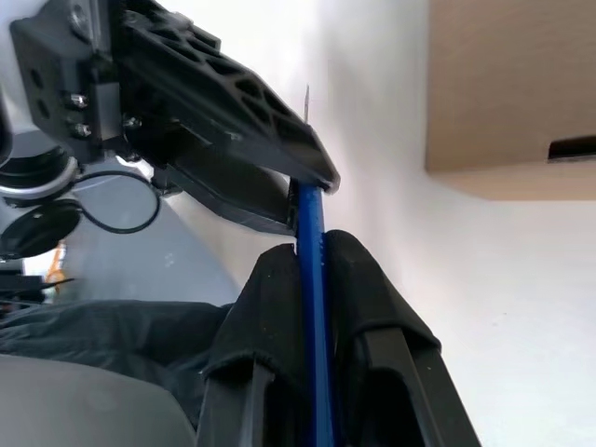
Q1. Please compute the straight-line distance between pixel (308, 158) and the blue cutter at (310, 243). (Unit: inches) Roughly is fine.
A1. 1 in.

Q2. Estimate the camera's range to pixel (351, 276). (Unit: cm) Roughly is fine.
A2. 7 cm.

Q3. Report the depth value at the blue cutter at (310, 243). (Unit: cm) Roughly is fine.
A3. 8 cm.

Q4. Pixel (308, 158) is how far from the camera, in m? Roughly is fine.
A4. 0.10 m.

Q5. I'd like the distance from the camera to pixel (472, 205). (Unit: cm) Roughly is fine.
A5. 14 cm.

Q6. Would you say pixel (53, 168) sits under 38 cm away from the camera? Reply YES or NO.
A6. YES.

